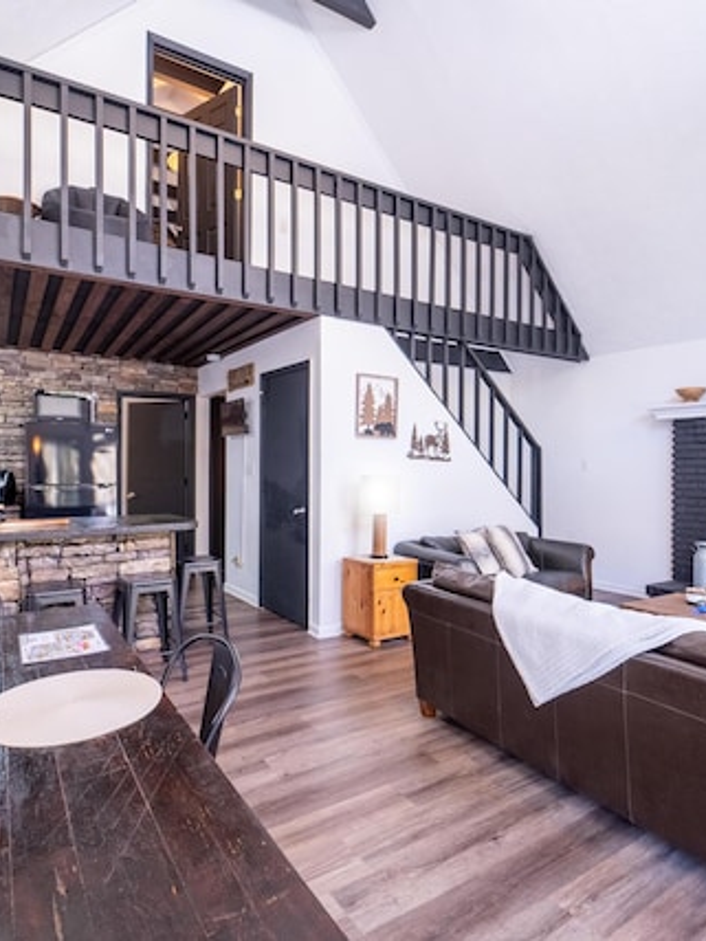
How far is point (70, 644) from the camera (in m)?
1.883
